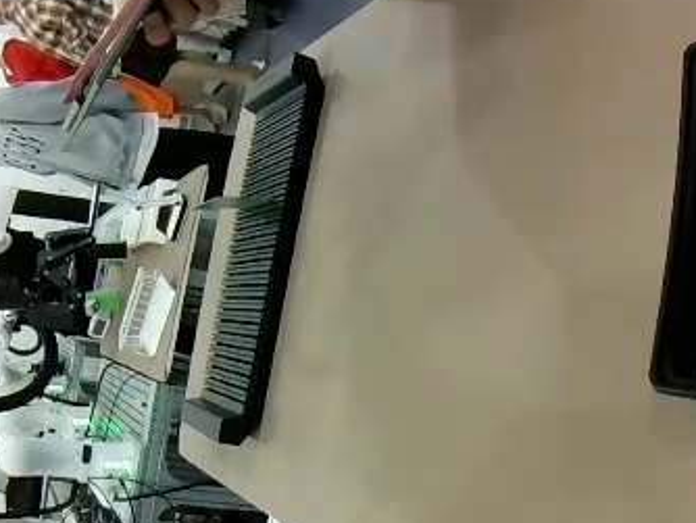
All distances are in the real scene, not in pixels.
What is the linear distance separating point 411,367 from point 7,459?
161.0cm

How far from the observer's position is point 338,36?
91.8 cm

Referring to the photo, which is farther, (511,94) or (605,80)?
(511,94)

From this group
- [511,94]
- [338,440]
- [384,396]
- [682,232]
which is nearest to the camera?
[682,232]

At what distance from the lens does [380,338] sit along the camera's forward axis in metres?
0.662

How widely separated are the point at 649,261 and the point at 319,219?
0.478 meters

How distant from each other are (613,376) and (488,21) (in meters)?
0.341

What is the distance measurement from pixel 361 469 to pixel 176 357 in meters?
1.391

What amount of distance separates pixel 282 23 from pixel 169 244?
242.2 centimetres

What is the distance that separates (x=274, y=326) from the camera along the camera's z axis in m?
0.873

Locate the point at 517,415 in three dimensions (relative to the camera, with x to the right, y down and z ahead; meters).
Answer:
(0.113, 0.100, 0.477)

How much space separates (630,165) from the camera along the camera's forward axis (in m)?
0.436

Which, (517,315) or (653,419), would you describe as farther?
(517,315)

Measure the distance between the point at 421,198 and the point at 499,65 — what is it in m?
0.135

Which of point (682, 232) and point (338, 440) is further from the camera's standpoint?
point (338, 440)

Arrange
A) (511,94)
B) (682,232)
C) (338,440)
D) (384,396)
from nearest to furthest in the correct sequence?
(682,232), (511,94), (384,396), (338,440)

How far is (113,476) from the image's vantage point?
196.0cm

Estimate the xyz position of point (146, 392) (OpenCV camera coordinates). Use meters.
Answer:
(-0.580, 0.372, 2.078)

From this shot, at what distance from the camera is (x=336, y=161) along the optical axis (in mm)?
827

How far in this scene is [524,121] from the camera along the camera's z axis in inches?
21.43

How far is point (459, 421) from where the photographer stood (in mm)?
530

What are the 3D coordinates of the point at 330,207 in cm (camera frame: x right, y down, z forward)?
(-1.9, -5.9, 81.5)

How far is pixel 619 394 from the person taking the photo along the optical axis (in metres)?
0.403
